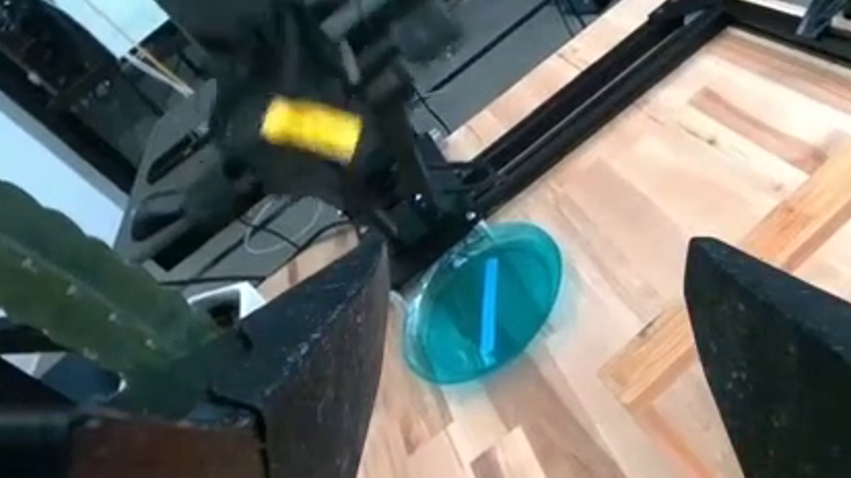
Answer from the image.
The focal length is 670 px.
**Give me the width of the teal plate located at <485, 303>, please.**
0.159 m

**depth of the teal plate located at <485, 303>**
0.566 m

